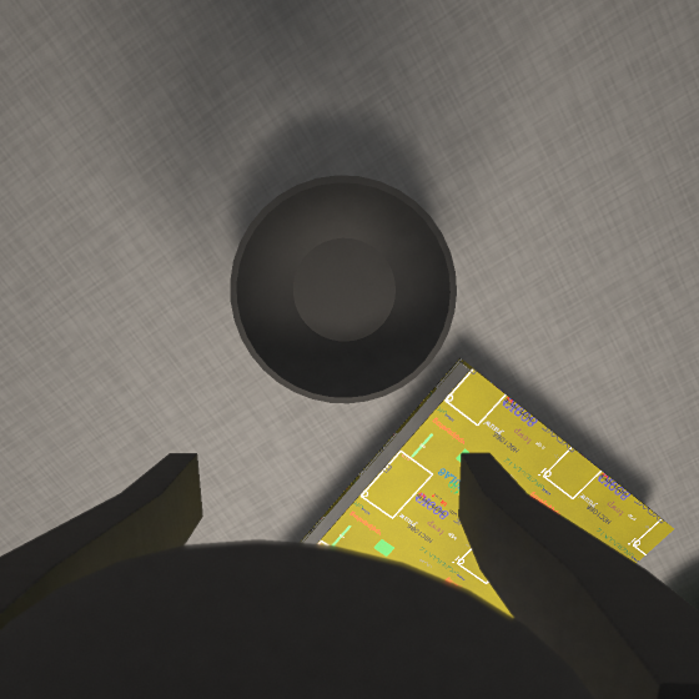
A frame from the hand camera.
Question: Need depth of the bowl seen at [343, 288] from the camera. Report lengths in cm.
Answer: 21.1 cm or so.

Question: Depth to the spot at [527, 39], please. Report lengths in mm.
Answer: That's 188 mm.

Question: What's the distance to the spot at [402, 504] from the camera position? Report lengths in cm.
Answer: About 21.9 cm from the camera.

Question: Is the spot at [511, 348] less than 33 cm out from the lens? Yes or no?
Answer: yes

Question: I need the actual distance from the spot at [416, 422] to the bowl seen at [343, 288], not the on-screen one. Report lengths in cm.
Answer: They're about 8.4 cm apart.

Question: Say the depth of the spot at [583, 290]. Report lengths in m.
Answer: I'd estimate 0.215 m.

